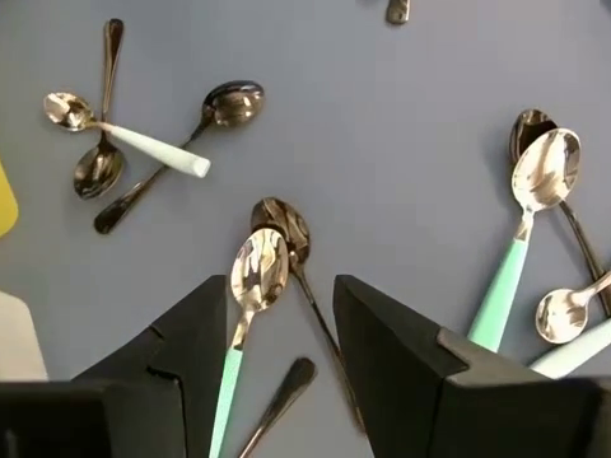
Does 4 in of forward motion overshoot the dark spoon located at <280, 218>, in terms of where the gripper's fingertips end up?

no

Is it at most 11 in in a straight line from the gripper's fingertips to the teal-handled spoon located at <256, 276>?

yes

